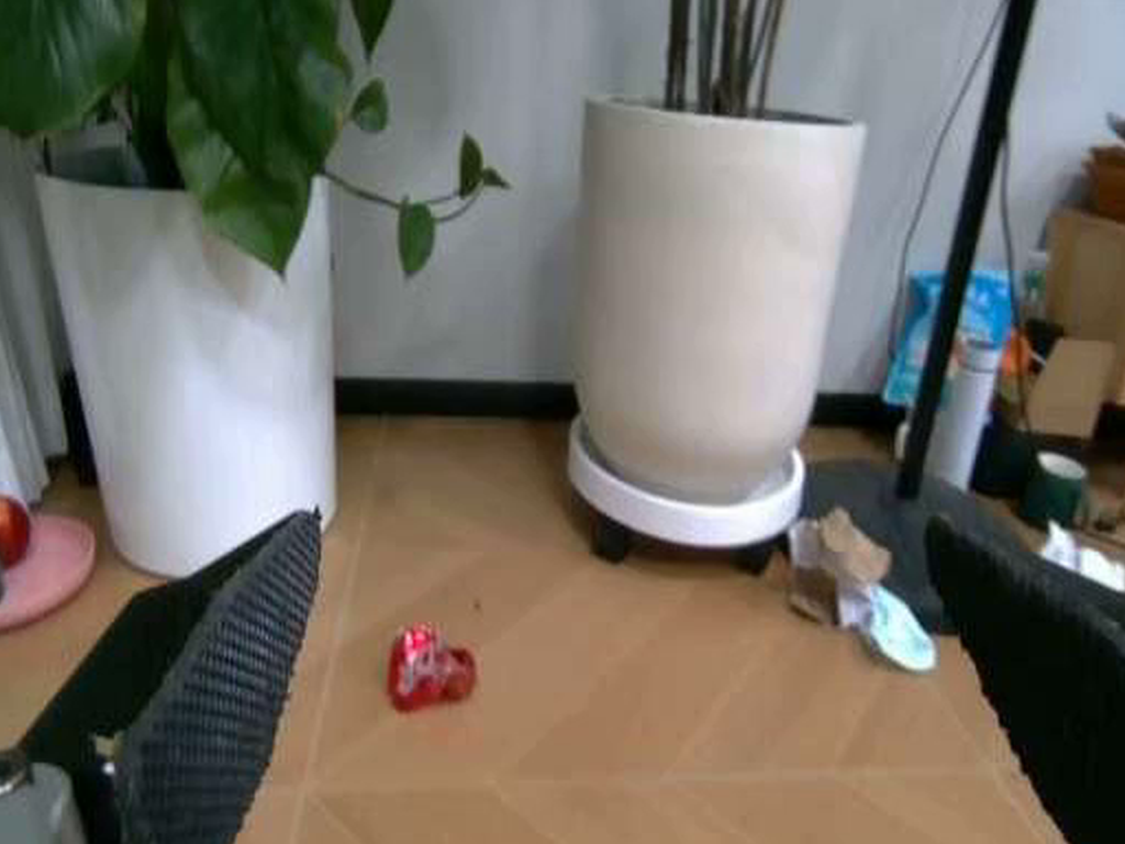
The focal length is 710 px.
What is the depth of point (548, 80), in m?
1.326
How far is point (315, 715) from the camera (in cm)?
85.6
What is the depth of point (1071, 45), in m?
1.385
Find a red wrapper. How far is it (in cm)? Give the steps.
Location: (431, 669)
Edges: (387, 668), (475, 668)
Size in pixels = 475 - 387 = 88 px
Real size ~ 11.0 cm
Distance from the camera = focal length * real size / size in pixels = 710 * 11.0 / 88 = 88.8 cm
